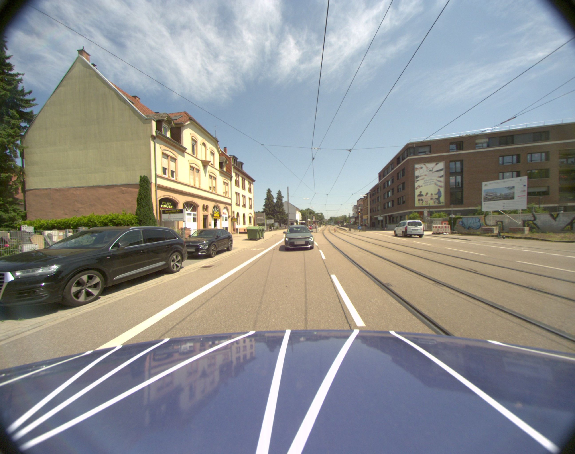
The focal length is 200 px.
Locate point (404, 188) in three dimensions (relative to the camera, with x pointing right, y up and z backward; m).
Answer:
(24.61, 8.54, -42.82)

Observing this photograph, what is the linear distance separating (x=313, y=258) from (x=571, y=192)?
56.0m

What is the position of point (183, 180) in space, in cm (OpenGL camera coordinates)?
(-1062, 490, -2042)

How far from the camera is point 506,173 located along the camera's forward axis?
39.1 meters

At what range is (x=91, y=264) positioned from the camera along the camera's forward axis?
4524 mm

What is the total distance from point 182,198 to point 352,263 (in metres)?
18.4

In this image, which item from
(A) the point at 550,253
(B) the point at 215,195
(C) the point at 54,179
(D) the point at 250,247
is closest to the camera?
(A) the point at 550,253

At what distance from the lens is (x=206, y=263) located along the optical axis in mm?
9824

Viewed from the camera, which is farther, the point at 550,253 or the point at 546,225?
the point at 546,225

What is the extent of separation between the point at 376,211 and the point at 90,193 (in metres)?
70.2

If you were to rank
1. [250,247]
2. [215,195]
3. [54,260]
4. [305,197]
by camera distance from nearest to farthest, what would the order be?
[54,260] → [250,247] → [215,195] → [305,197]

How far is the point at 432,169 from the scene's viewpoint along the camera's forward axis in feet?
128

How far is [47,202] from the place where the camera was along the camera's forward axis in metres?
17.8

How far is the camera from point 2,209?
16944mm

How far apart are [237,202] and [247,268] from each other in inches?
1107

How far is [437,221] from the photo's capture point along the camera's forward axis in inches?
1238

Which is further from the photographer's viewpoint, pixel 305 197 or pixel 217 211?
pixel 305 197

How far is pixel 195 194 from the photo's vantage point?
22.1 meters

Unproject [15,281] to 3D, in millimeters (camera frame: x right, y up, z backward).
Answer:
(-4884, -930, -3607)

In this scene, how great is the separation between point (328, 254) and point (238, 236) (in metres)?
18.7

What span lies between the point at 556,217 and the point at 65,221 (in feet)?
136

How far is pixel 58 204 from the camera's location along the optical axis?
17661mm

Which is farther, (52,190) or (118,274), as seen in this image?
(52,190)
